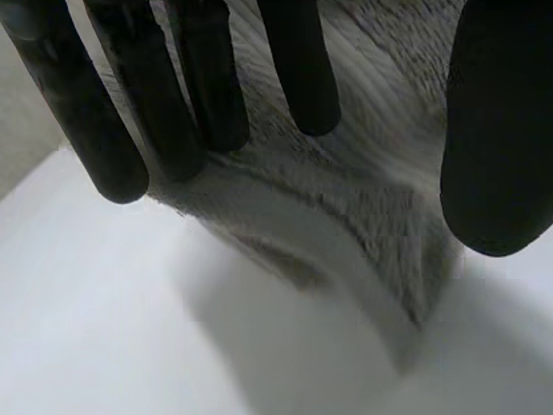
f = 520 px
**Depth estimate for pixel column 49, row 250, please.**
The distance between the lens and pixel column 49, row 250 is 0.414 metres.

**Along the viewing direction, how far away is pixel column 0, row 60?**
The z-distance from the camera to pixel column 0, row 60 is 0.603 metres.

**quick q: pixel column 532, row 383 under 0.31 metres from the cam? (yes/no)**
yes

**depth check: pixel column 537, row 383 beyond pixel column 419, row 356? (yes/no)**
no

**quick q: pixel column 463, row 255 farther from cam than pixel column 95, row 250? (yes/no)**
no

